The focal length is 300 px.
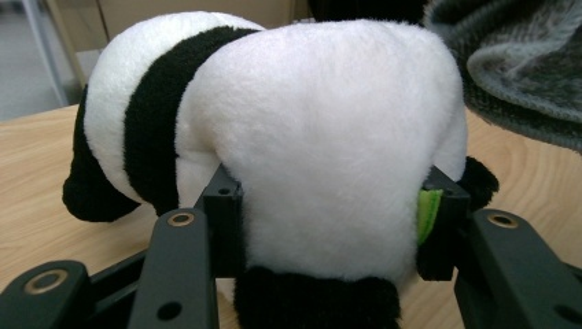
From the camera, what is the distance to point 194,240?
2.47 inches

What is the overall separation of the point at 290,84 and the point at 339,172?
25 millimetres

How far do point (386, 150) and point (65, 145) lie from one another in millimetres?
327

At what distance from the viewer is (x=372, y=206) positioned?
0.239ft

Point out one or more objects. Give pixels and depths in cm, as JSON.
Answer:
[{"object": "green tag", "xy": [428, 213], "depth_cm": 7.5}]

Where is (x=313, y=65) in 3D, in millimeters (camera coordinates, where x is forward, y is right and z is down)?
(75, 6, -25)

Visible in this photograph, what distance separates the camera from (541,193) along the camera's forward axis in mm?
289

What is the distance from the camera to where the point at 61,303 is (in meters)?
0.05

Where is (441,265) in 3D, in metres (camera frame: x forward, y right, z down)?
(0.078, 0.039, 0.026)

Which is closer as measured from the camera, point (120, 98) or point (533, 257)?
point (533, 257)

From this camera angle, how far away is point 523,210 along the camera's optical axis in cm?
26.9

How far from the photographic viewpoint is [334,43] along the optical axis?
3.00 inches

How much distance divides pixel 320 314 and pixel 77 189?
154mm

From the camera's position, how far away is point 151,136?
103 mm

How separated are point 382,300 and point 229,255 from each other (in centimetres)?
3.9

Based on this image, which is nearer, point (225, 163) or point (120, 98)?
point (225, 163)

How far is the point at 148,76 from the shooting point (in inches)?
4.00

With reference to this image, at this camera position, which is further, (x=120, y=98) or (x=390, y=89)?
(x=120, y=98)
